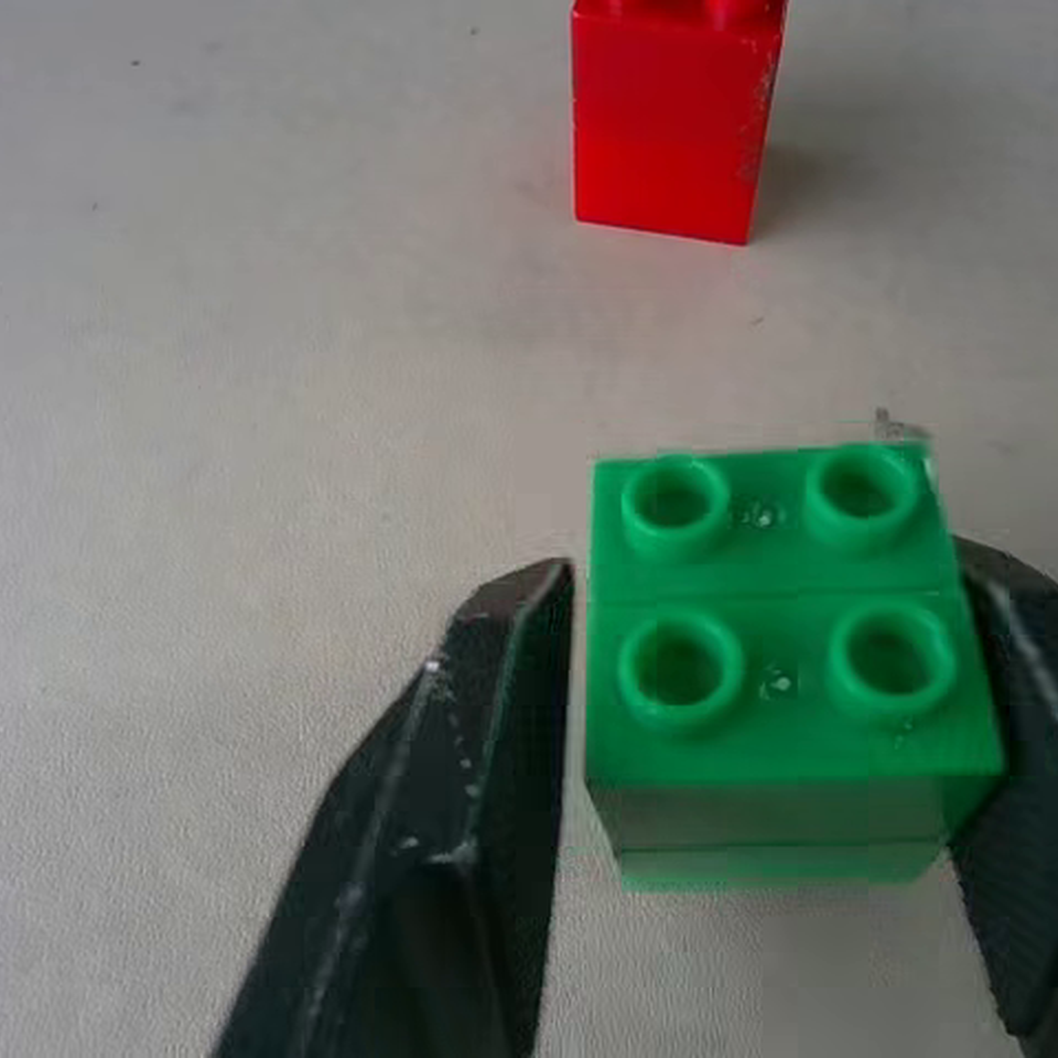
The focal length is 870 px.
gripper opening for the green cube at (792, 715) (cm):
3
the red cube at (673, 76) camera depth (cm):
14
